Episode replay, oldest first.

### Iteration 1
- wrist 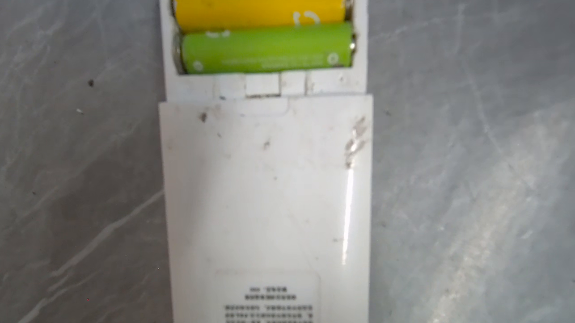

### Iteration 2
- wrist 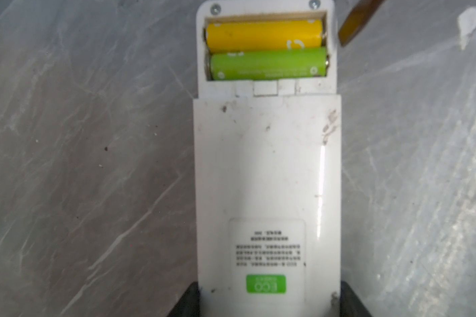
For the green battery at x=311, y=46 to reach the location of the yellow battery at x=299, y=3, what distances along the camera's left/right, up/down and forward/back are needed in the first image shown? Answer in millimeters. left: 3, up: 11, forward: 1
